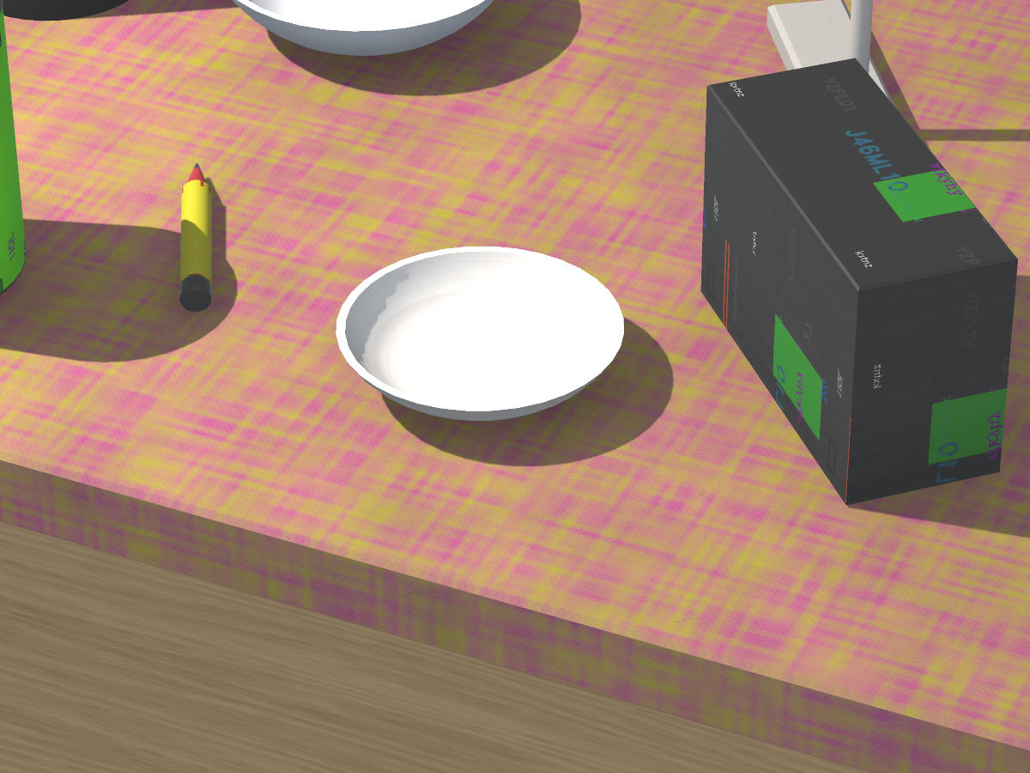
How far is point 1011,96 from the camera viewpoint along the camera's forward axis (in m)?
1.437

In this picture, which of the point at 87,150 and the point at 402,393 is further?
the point at 87,150

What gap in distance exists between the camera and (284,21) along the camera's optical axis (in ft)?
4.688

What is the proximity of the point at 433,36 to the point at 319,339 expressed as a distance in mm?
177

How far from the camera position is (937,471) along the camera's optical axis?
48.74 inches

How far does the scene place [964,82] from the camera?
4.743ft

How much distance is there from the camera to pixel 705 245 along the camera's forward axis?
131.8cm

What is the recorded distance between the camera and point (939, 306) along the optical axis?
119.9cm

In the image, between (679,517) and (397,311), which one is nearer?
(679,517)

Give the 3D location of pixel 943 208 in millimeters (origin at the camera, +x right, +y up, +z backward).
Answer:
(136, 57, -1221)

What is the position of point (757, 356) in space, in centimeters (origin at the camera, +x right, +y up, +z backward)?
(8.1, 1.0, -128.8)

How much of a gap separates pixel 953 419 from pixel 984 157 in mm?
202

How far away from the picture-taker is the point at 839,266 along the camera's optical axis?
47.07 inches

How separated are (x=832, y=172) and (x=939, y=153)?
0.176 meters

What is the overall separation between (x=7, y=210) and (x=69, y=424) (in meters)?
0.089

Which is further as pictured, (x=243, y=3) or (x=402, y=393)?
(x=243, y=3)

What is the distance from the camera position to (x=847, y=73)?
50.72 inches
